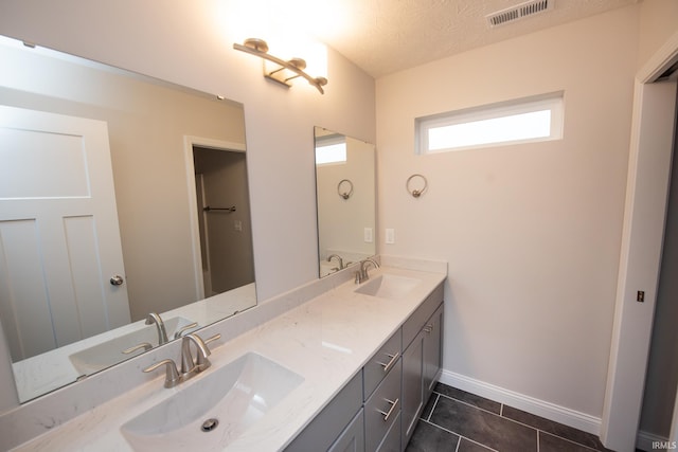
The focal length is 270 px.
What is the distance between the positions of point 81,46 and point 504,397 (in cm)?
287

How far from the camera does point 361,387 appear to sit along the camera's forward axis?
105 cm

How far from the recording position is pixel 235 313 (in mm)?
1237

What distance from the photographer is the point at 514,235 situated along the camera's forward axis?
5.94ft

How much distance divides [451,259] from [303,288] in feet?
3.79

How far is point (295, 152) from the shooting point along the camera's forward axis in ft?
5.06

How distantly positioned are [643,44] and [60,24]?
7.89 feet

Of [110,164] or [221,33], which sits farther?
[221,33]

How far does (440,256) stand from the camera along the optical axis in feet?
6.88

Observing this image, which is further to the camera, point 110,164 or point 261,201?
point 261,201

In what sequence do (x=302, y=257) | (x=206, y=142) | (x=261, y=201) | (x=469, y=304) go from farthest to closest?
1. (x=469, y=304)
2. (x=302, y=257)
3. (x=261, y=201)
4. (x=206, y=142)

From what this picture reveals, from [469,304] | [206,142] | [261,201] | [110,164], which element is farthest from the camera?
[469,304]

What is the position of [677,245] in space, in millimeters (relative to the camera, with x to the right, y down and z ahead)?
(1757, 99, 1408)

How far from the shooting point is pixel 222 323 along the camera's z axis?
46.4 inches

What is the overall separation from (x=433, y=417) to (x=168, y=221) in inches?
79.7

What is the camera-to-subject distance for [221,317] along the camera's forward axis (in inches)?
47.0

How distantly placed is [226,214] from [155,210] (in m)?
0.27

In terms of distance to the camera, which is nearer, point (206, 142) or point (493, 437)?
point (206, 142)

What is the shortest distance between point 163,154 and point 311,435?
110 cm

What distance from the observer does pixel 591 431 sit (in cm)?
169

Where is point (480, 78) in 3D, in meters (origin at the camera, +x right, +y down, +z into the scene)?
(0.95, -0.99, 1.82)

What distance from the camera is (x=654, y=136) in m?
1.34

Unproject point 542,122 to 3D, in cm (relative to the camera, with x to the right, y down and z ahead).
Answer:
(132, -67, 176)
